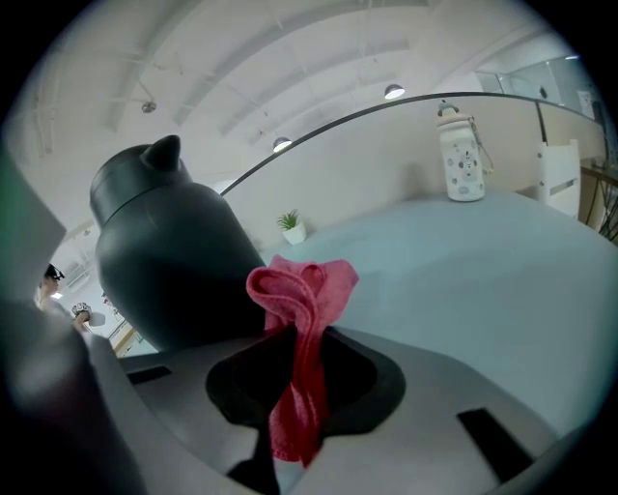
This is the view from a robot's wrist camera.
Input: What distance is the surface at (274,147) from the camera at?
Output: About 3080 mm
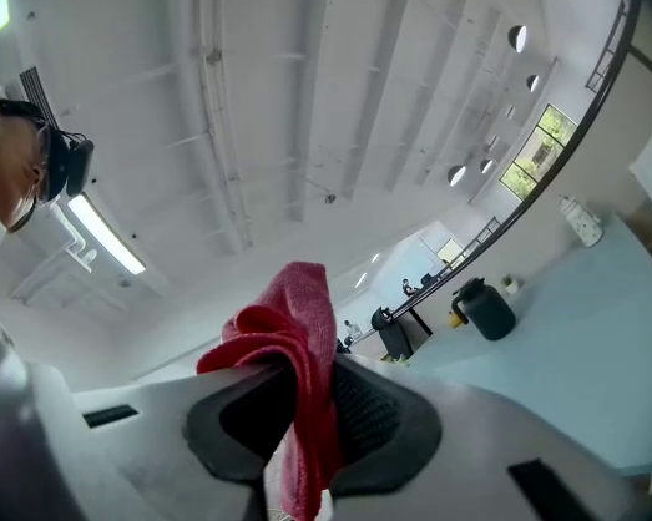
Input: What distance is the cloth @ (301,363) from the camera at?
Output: About 92 mm
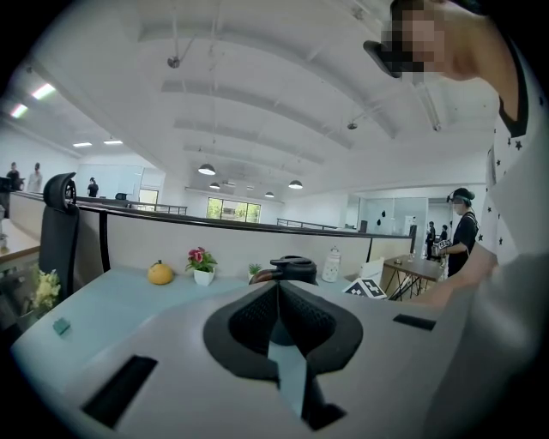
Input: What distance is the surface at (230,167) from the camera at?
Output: About 5368 mm
